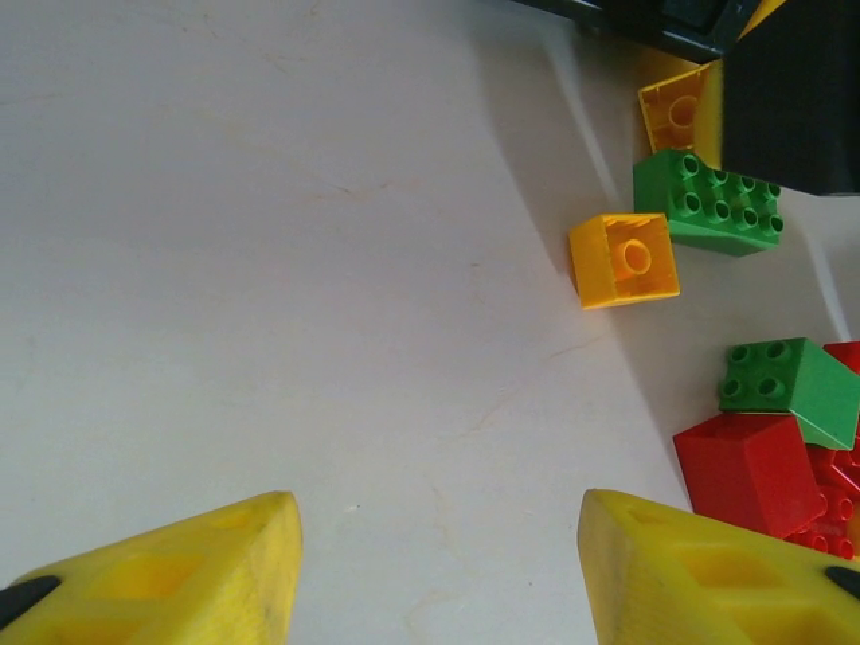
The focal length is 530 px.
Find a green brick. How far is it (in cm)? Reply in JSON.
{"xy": [718, 211], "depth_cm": 21.4}
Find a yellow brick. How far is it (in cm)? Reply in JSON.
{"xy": [622, 251], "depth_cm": 19.0}
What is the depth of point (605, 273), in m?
0.188
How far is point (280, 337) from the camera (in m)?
0.162
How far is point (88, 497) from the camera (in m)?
0.137
